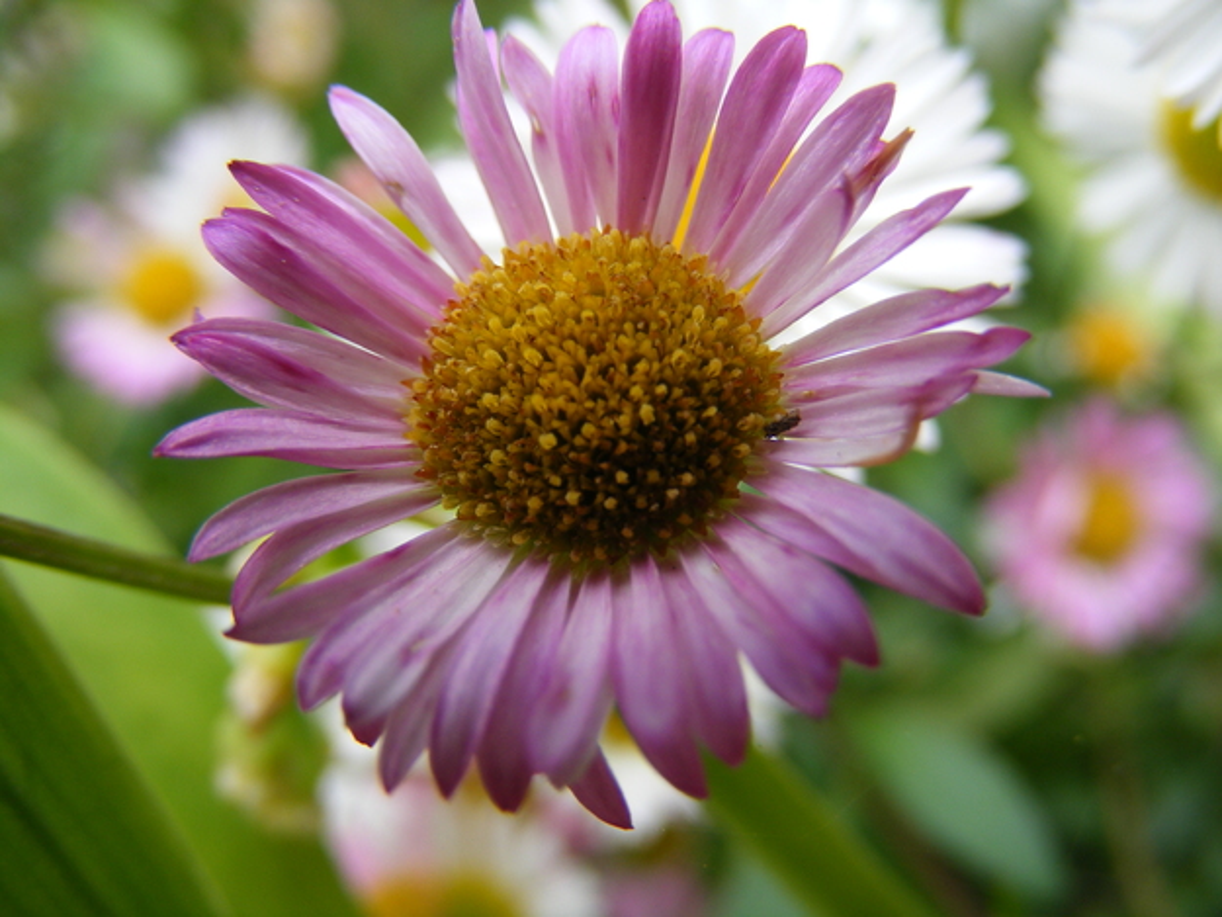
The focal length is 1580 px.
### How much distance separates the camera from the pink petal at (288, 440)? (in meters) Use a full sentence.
The distance between the lens and the pink petal at (288, 440) is 0.038 m.

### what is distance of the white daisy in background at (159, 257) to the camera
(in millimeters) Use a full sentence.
The range from the camera to the white daisy in background at (159, 257) is 102 mm.

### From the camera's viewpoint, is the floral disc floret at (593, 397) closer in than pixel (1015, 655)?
Yes.

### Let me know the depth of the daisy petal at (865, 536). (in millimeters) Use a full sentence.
In camera coordinates, the daisy petal at (865, 536) has a depth of 34 mm.

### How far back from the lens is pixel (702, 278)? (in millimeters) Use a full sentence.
The z-distance from the camera to pixel (702, 278) is 41 mm.

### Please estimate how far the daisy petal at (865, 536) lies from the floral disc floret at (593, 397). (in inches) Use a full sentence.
The daisy petal at (865, 536) and the floral disc floret at (593, 397) sit about 0.4 in from each other.

